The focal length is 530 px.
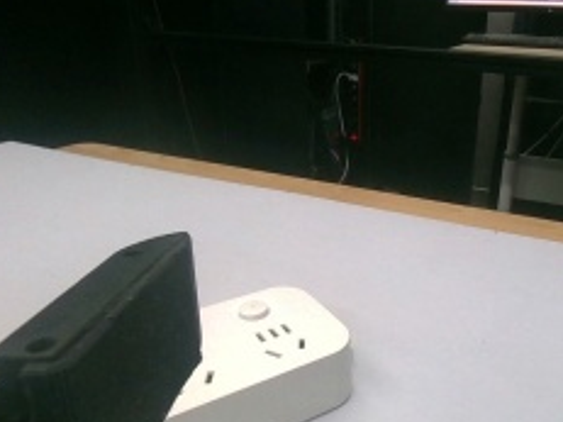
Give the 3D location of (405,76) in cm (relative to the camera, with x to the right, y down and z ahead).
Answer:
(52.2, -56.0, 216.8)

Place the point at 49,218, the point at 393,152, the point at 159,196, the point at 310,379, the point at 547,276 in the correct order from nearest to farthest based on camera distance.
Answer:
the point at 310,379 < the point at 547,276 < the point at 49,218 < the point at 159,196 < the point at 393,152

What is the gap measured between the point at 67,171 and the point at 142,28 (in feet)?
3.559

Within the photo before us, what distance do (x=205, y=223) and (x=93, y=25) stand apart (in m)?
1.239

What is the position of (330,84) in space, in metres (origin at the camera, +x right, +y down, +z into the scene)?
(0.203, -0.512, 2.147)

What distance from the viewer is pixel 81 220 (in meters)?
0.471

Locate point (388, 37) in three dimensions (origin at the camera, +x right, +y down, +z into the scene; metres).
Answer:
(0.450, -0.722, 2.178)

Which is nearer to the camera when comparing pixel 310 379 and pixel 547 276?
pixel 310 379

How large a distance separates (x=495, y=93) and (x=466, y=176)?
1.166ft

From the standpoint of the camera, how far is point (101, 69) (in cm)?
154.8

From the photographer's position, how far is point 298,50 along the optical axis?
1.258m

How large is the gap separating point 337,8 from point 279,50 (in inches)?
38.62

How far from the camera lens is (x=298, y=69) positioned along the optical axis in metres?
1.728

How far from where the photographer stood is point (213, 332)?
9.96 inches

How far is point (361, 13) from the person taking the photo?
2224 mm

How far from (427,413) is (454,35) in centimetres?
198.0

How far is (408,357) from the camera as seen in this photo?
0.916 ft

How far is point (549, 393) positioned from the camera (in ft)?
0.804

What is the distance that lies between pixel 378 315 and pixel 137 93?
1.396 meters

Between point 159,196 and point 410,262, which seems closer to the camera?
point 410,262

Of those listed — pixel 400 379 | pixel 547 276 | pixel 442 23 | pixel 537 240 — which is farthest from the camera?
pixel 442 23

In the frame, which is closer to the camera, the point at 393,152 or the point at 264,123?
the point at 264,123

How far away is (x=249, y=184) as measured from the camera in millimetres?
611
